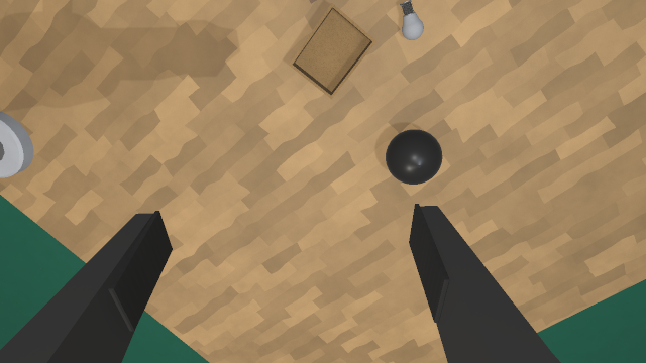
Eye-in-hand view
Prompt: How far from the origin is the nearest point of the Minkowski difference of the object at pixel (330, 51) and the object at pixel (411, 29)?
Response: 31mm

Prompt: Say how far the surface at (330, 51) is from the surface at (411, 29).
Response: 93mm

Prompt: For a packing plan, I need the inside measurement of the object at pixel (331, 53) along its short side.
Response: 55mm

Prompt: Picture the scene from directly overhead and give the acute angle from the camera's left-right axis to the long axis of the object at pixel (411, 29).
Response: 70 degrees

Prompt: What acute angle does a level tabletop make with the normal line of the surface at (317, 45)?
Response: 90 degrees

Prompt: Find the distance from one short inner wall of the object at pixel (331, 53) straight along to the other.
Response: 73mm

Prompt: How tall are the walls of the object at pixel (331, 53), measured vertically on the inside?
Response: 27mm

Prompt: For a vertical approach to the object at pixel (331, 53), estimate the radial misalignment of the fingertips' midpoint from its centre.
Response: 35mm

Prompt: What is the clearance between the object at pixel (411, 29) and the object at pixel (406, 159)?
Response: 99mm

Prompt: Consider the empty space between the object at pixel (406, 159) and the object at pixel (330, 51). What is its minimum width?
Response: 87mm

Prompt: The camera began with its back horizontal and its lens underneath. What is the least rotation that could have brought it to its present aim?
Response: 23 degrees

